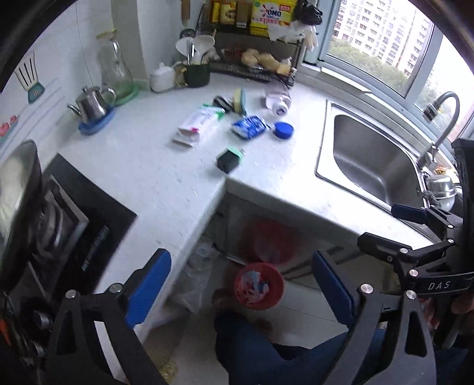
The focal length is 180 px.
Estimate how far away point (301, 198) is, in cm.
31.2
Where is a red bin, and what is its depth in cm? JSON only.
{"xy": [258, 286], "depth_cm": 82.8}
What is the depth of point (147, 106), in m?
0.443
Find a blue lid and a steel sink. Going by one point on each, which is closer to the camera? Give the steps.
Blue lid: pixel (283, 129), depth ≈ 37.9 cm
Steel sink: pixel (376, 160), depth ≈ 56.6 cm
Depths: 37.9 < 56.6
Closer: blue lid
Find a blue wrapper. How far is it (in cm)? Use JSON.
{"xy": [249, 126], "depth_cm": 36.8}
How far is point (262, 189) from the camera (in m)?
0.315
